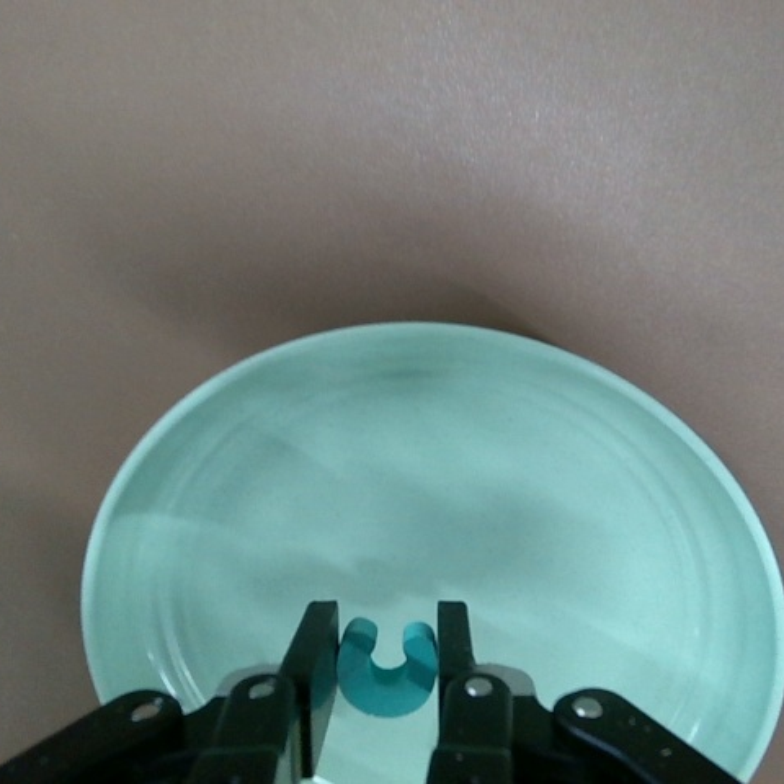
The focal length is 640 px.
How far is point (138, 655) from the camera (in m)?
0.191
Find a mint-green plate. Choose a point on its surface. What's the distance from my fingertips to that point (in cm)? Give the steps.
Where the fingertips would meet: pixel (385, 638), depth ≈ 16.4 cm
Mint-green plate: pixel (389, 469), depth ≈ 18.4 cm
Forward = object depth − fingertip depth = 18.4 − 16.4 = 2.0 cm
Right of the fingertips ≈ 0.0 cm
Down from the fingertips ≈ -4.2 cm
Total distance = √(forward² + right² + down²) = √(2.0² + 0.0² + (-4.2)²) = 4.7 cm
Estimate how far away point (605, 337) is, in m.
0.173
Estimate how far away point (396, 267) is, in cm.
17.2
